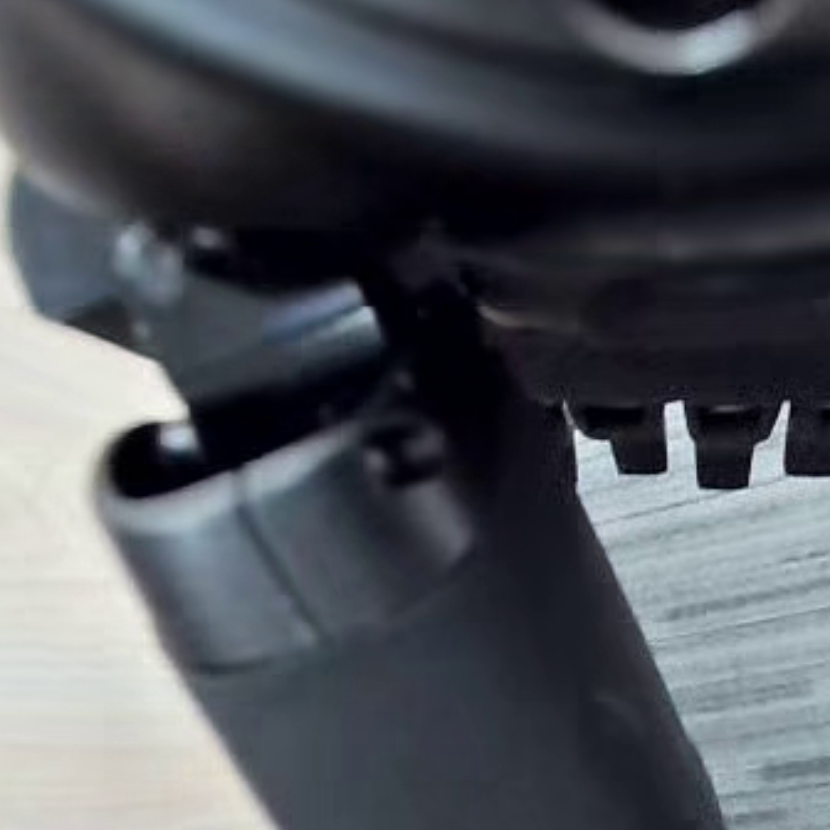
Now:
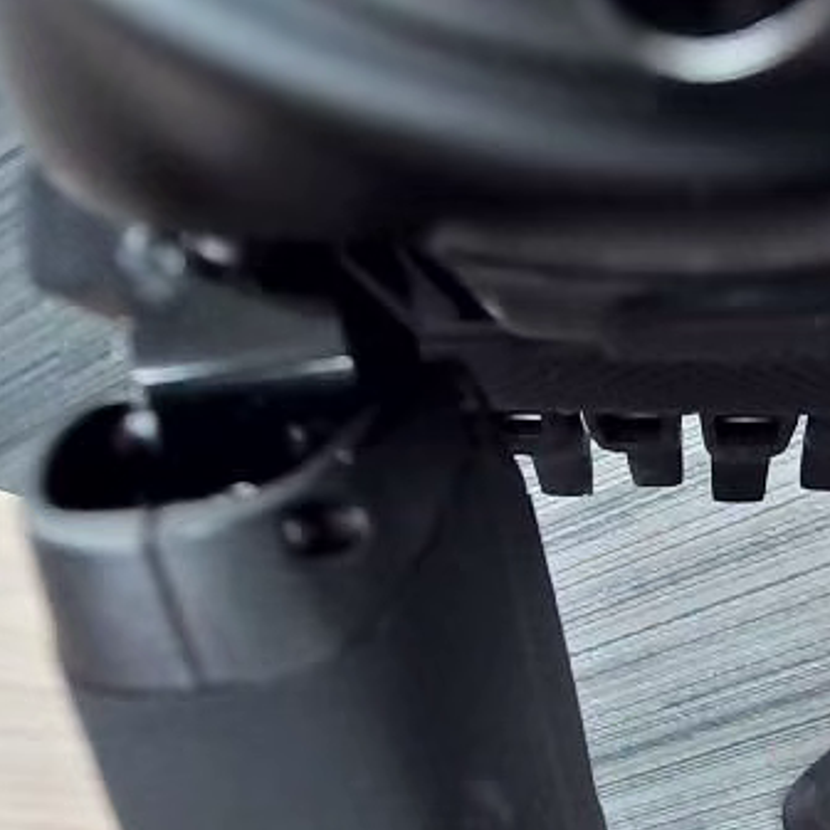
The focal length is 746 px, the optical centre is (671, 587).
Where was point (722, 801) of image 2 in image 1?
[828, 659]
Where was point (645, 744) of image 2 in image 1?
[760, 594]
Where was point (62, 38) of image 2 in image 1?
on the gripper
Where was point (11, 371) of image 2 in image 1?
hidden
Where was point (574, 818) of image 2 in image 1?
on the gripper
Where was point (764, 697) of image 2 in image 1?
out of view
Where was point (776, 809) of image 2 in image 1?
out of view
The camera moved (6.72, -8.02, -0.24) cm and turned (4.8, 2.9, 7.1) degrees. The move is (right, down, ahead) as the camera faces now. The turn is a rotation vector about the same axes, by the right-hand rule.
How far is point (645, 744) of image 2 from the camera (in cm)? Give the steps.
Match in image 1: (760, 594)
Lens distortion: small
With the camera's turn undone = (760, 594) rotated by (-4.8, -2.9, -7.1) degrees = (726, 648)
Shift in y = 648 - 744 = -96 px
Pixels from centre = 648 - 587 = 61 px
Depth = (focal length · move down - pixels from centre · move ahead) / shift = (746 · (-8.02) - 61 · (-0.24)) / (-96) = (-5982.92 - (-14.64)) / (-96) = -5968.28 / (-96) = 62.2 cm
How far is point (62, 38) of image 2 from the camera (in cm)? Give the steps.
Match in image 1: it moves with the camera, so can't triangulate
Depth ≈ 3.9 cm
